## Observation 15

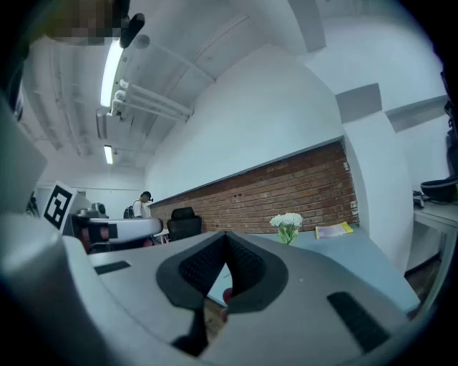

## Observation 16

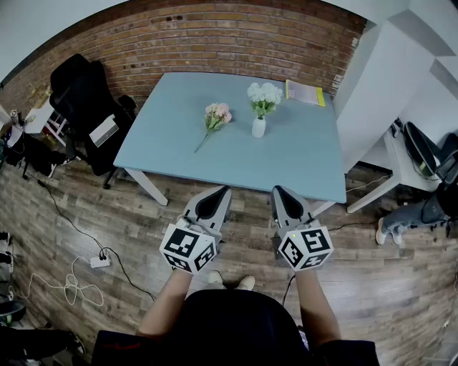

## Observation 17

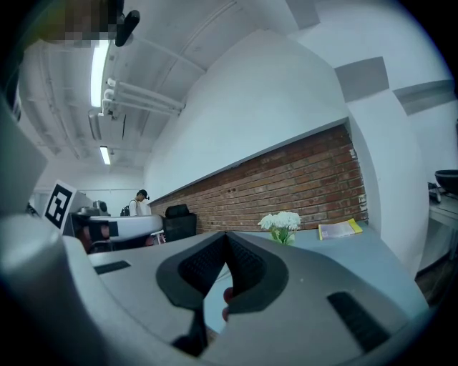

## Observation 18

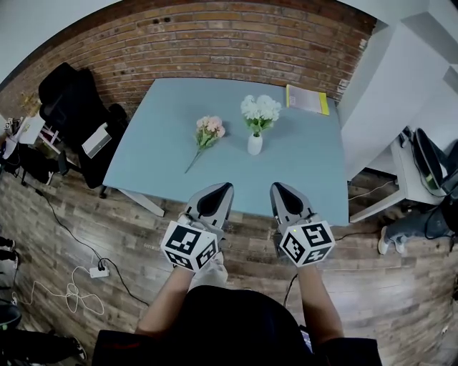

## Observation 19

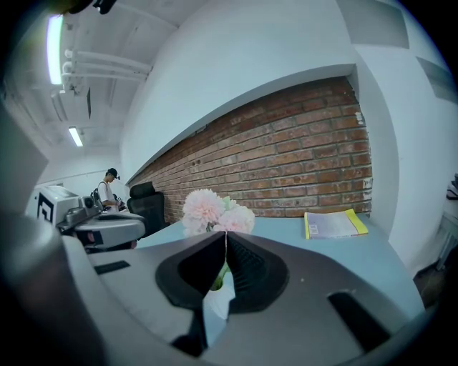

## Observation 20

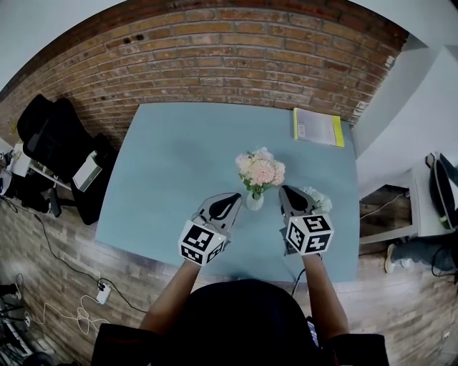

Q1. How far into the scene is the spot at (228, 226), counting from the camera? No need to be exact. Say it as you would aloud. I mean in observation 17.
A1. One hundred sixteen centimetres.

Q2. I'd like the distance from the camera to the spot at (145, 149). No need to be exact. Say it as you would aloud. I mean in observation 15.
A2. Three hundred five centimetres.

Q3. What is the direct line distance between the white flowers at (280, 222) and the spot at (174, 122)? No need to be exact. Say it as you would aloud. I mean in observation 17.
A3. Two hundred forty-one centimetres.

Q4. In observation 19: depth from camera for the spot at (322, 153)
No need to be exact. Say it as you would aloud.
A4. Forty centimetres.

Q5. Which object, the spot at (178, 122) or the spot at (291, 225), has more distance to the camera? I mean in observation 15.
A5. The spot at (178, 122).

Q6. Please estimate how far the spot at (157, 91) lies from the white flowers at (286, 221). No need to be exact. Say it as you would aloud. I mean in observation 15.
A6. Two hundred fifty-nine centimetres.

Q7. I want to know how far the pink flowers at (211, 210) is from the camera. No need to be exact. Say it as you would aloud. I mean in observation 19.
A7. Fourteen centimetres.

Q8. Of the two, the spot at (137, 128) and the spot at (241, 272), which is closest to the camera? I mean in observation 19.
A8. The spot at (241, 272).

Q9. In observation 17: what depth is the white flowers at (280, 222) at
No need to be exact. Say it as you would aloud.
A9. Thirty-three centimetres.

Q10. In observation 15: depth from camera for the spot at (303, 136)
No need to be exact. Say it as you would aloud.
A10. Seventy-one centimetres.

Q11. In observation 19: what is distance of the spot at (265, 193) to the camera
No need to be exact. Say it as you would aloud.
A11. Sixty centimetres.

